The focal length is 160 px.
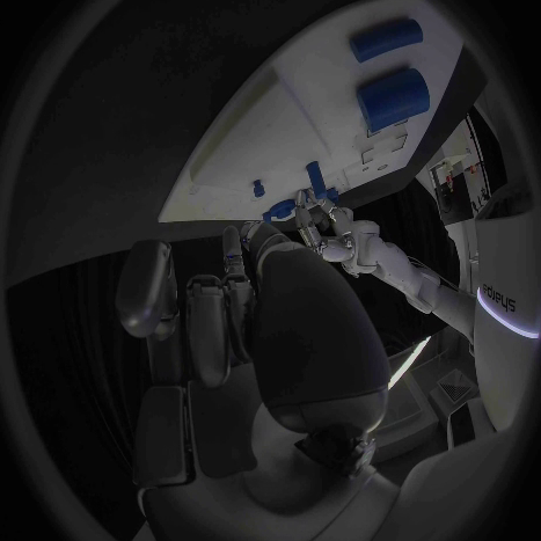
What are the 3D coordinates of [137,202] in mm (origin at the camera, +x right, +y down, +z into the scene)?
(-151, -62, 131)

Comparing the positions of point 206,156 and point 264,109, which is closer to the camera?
point 264,109

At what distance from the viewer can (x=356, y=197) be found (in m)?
0.485

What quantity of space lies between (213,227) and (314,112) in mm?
271

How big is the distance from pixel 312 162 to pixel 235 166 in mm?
94

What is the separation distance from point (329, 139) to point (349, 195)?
330 millimetres

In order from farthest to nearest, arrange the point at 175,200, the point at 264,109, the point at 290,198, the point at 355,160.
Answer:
the point at 290,198 > the point at 355,160 > the point at 175,200 > the point at 264,109

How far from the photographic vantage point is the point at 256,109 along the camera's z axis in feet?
0.256

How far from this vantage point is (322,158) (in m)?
0.163

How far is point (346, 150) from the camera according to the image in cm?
17.7

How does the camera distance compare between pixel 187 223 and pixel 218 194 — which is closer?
pixel 218 194

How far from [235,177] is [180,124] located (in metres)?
0.070

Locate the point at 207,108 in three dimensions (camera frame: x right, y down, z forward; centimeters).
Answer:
(-4.4, -9.2, 8.2)

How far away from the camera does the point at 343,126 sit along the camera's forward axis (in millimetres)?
131

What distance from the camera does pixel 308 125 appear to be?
0.348ft

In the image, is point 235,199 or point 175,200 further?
point 235,199

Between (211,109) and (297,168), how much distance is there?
0.113m

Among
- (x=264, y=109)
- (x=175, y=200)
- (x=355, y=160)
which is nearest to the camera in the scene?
(x=264, y=109)

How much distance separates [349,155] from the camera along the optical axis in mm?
194

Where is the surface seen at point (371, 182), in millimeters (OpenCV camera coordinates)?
(277, -192, 350)

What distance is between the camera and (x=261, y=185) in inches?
6.59

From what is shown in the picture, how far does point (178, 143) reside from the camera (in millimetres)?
98

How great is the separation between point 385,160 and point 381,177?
15.4 centimetres
